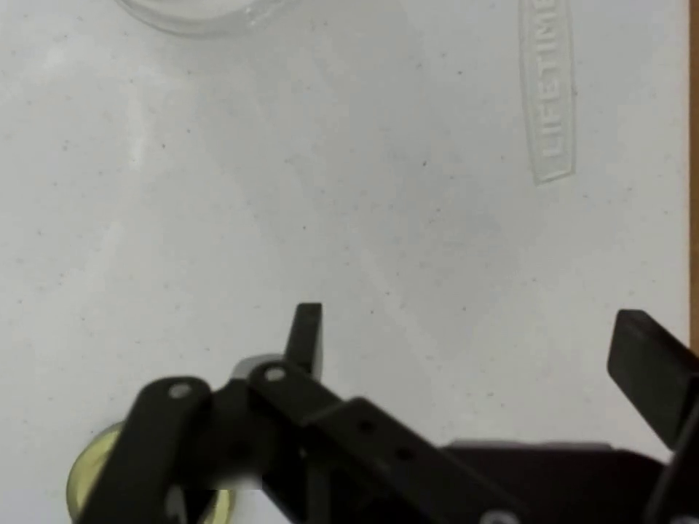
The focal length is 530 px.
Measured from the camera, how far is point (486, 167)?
197mm

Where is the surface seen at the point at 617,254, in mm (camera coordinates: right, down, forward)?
(105, -3, 205)

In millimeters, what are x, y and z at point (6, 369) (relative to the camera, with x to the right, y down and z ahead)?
(-135, 42, 216)

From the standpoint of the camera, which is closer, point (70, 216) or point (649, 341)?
point (649, 341)

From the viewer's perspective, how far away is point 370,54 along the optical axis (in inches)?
7.43

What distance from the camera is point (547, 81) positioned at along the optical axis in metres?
0.190

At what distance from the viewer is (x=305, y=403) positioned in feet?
0.341

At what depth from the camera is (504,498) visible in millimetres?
72

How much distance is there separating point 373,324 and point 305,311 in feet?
0.228

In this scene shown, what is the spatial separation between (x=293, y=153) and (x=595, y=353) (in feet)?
0.474

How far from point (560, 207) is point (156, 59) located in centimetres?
15.6

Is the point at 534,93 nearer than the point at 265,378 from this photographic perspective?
No

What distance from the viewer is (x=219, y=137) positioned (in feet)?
0.641

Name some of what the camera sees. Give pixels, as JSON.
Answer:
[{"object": "lid", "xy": [87, 470]}]

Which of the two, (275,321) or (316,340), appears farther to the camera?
(275,321)

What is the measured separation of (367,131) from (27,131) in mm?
121

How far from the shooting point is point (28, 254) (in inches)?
8.09

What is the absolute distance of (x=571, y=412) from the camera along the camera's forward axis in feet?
0.724
